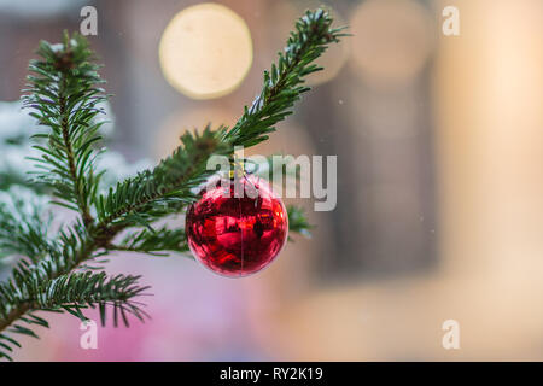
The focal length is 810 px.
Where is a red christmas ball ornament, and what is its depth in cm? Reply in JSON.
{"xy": [237, 226], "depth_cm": 48.4}
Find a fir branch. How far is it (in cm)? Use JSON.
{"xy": [66, 120], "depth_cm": 46.1}
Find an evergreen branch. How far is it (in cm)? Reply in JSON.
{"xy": [222, 140], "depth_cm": 46.4}
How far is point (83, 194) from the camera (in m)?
0.50
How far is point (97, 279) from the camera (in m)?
0.46
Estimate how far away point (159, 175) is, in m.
0.44
